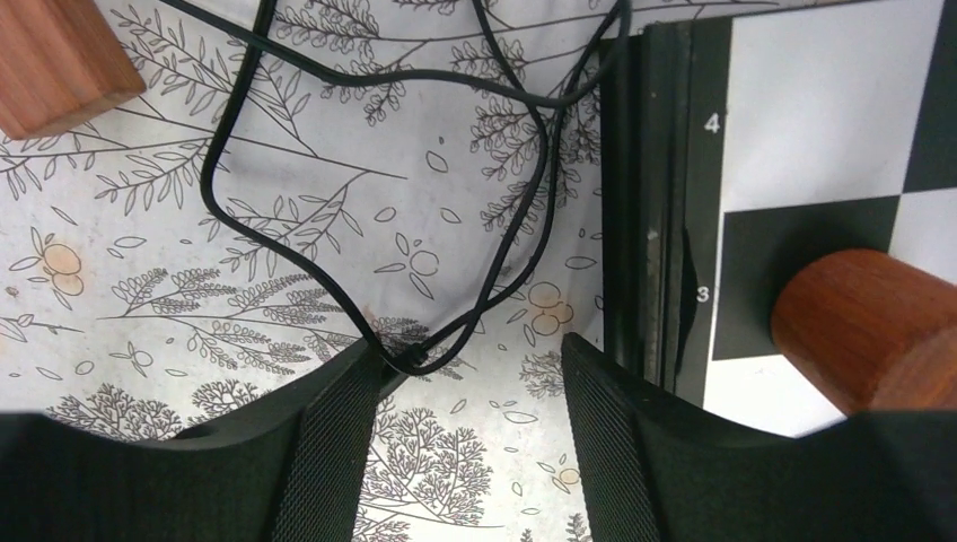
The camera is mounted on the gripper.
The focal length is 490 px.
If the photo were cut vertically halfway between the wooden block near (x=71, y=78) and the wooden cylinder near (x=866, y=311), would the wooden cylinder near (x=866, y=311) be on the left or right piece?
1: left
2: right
2: right
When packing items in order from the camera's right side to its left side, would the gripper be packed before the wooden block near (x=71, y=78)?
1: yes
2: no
1: yes
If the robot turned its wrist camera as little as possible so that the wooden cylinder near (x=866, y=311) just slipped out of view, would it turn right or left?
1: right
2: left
2: left
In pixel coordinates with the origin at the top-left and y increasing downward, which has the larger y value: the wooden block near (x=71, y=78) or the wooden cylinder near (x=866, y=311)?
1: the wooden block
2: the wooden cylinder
2: the wooden cylinder
